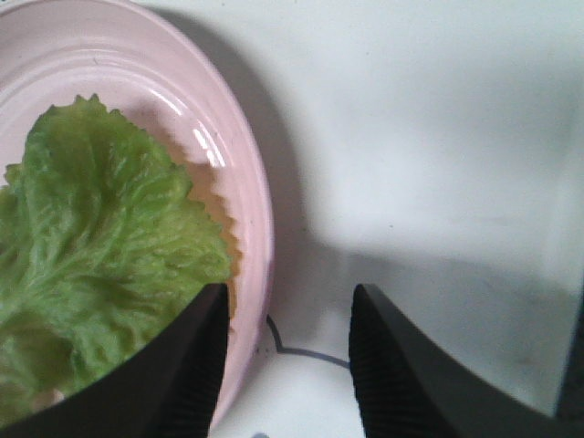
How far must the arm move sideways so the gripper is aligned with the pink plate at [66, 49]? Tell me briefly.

It's 10.3 cm left.

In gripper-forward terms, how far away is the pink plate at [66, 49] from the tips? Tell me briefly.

Close to 12.2 cm.

